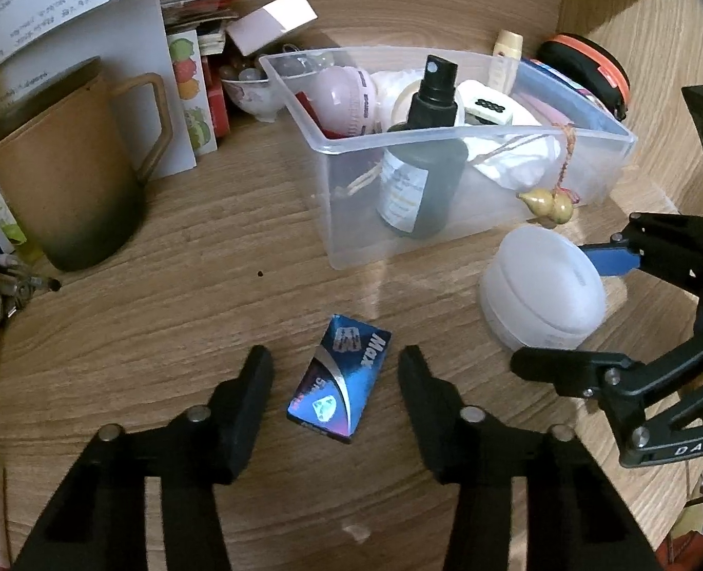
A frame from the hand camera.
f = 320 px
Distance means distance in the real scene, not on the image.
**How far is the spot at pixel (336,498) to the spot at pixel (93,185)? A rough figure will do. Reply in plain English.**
The spot at pixel (93,185) lies at a distance from the spot at pixel (336,498) of about 7 in.

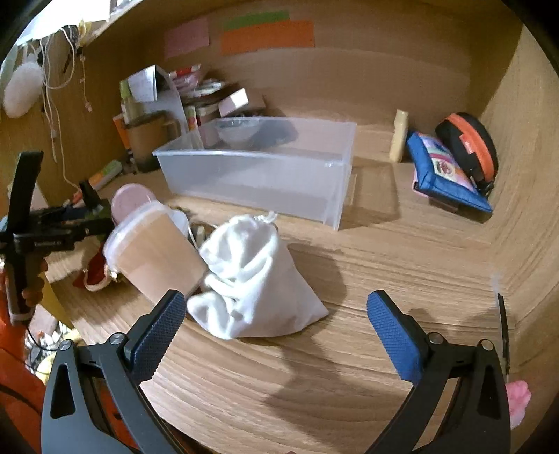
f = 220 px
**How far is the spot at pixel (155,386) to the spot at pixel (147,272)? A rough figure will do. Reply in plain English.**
The spot at pixel (147,272) lies at a distance from the spot at pixel (155,386) of about 3 in.

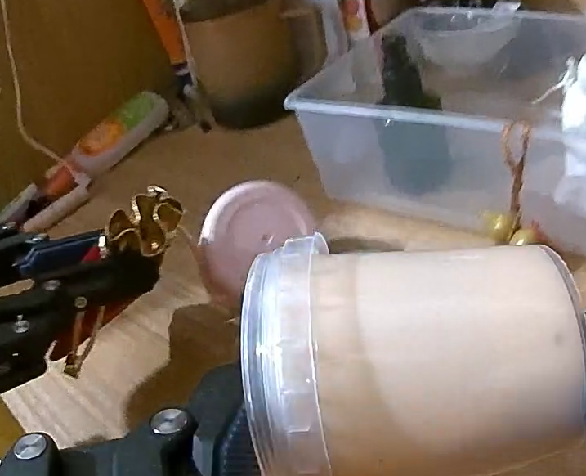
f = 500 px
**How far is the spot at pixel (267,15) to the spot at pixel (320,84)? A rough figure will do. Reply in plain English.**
The spot at pixel (320,84) lies at a distance from the spot at pixel (267,15) of about 5 in.

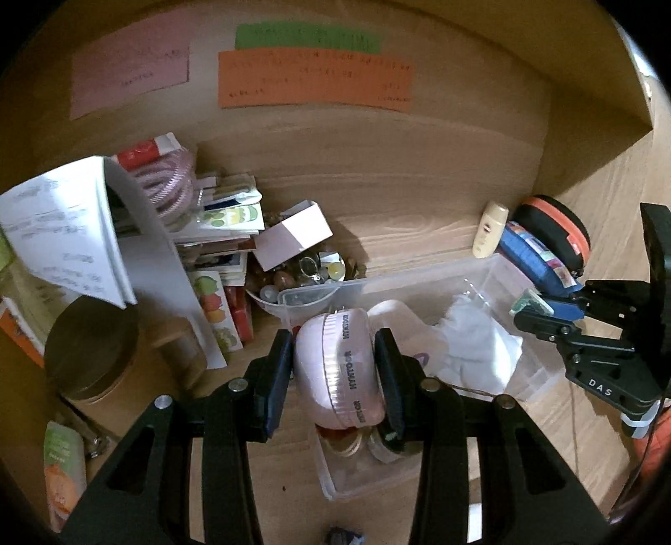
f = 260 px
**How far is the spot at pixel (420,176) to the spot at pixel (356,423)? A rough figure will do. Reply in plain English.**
The spot at pixel (356,423) lies at a distance from the spot at pixel (420,176) of about 12 in.

